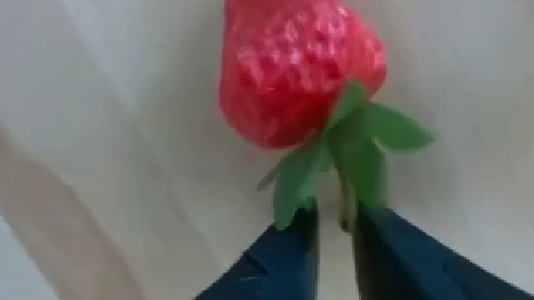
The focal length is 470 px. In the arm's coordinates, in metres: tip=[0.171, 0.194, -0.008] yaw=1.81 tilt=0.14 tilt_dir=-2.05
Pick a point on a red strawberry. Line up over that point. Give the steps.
Red strawberry: pixel (304, 47)
Spot straight below the gripper: (344, 218)
Offset right in the picture ≈ -0.008 m
Offset up in the picture ≈ 0.041 m
Picture right, in the arm's axes = (cos(yaw), sin(yaw)) = (cos(1.81), sin(1.81)) = (-0.237, 0.972)
Picture up, in the arm's axes = (-sin(yaw), cos(yaw)) = (-0.972, -0.237)
Move = offset right * picture right + offset up * picture up = -0.008 * (-0.237, 0.972) + 0.041 * (-0.972, -0.237) = (-0.038, -0.017) m
Target = tip + move = (0.171, 0.194) + (-0.038, -0.017) = (0.133, 0.177) m
Distance to move = sqrt((-0.038)^2 + (-0.017)^2) = 0.042 m
Lined up before moving (within 0.02 m)? 0.042 >= 0.02, so no
